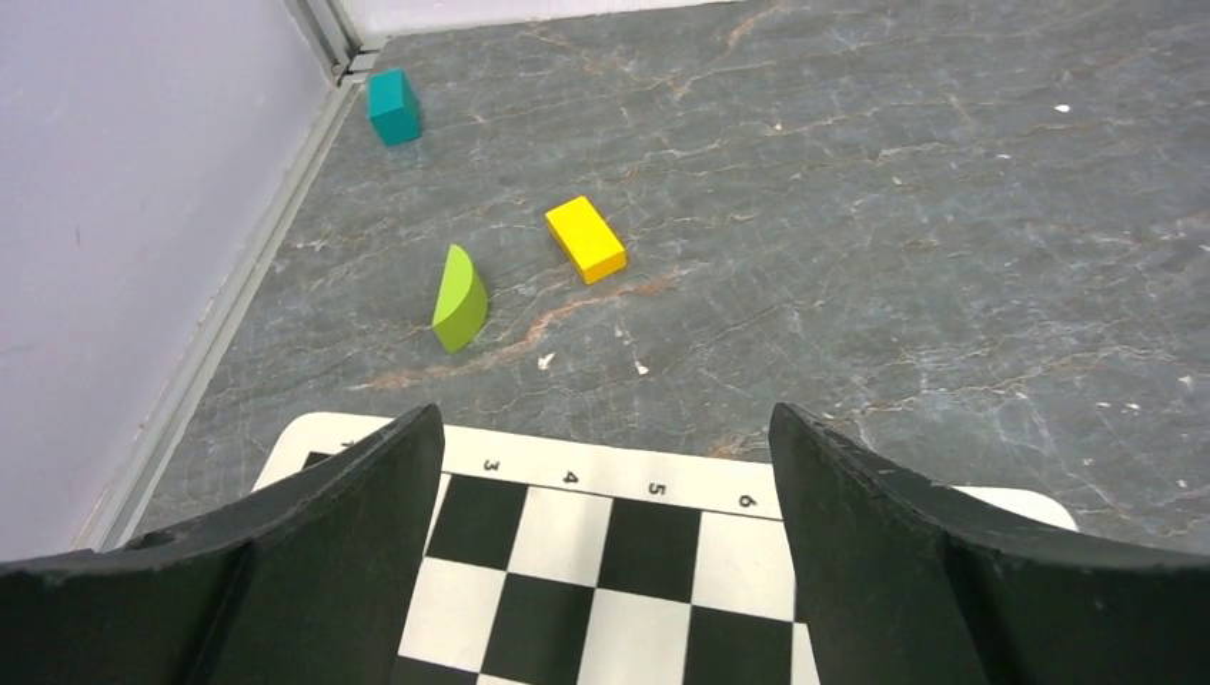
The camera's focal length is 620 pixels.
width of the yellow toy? Approximately 0.026 meters
